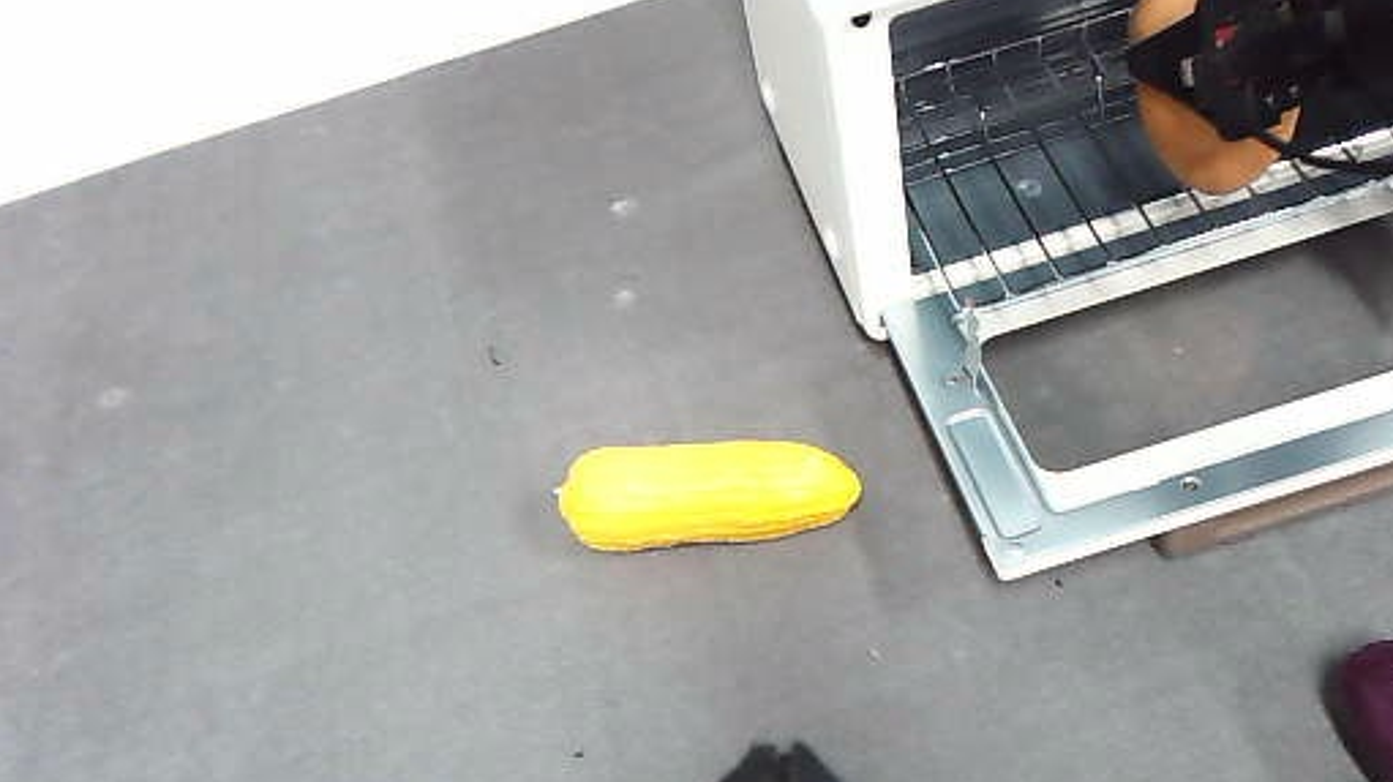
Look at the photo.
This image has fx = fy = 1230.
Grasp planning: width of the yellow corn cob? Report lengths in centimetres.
Somewhere near 4.3 cm.
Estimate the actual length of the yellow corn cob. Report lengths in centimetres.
13.5 cm end to end.
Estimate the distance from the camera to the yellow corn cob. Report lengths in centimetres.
About 54.7 cm.
